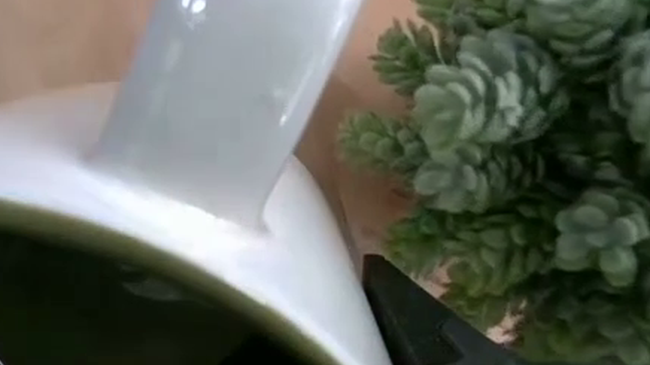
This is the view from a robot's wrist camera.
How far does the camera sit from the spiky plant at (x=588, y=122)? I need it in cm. 10.6cm.
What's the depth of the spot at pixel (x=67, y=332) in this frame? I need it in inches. 4.8in.
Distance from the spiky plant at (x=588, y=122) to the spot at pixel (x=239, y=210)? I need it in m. 0.078m.
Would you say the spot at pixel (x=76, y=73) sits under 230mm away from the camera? Yes.
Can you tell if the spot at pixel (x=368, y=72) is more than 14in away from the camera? No.
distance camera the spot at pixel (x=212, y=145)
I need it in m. 0.074m.
